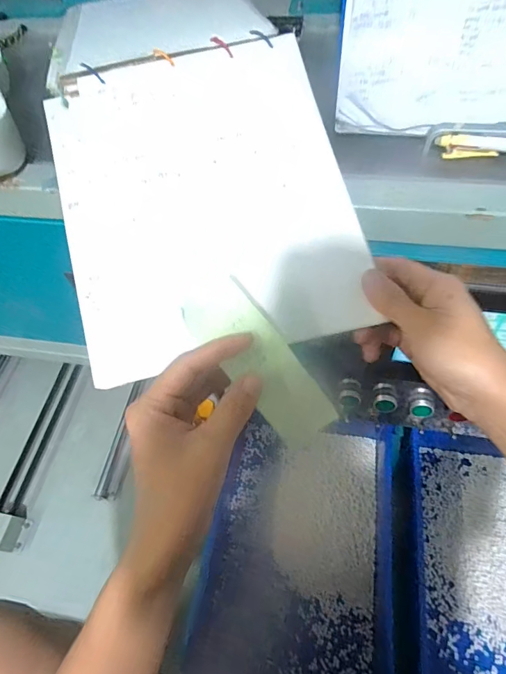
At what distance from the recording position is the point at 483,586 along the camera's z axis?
2.028 feet

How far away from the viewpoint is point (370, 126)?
374mm

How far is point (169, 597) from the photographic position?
0.817 ft

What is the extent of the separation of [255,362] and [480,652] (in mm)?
633

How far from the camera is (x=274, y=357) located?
0.27 meters

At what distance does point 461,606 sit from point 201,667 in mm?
403

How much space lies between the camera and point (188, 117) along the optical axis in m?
0.36

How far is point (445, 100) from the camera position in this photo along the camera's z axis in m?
0.38

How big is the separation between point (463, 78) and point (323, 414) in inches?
13.78

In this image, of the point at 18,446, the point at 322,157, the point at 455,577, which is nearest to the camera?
the point at 322,157

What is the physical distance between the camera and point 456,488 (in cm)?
69.7

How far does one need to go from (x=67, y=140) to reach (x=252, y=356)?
0.28 metres

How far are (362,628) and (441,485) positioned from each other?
0.26m

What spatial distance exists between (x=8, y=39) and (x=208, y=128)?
0.42 meters

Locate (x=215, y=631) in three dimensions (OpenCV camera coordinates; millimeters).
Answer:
(-57, 456, 619)

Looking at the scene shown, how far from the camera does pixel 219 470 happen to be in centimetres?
23.6

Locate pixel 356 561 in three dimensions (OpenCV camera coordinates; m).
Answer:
(0.166, 0.361, 0.643)

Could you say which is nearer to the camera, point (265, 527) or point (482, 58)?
point (482, 58)

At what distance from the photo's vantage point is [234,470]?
742mm

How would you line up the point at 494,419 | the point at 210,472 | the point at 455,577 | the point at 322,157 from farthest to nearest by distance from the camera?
the point at 455,577 > the point at 322,157 > the point at 494,419 > the point at 210,472

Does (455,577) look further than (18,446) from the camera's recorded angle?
No

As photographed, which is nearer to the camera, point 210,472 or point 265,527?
point 210,472

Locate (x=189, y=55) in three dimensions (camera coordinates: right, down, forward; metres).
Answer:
(-0.059, -0.263, 0.374)
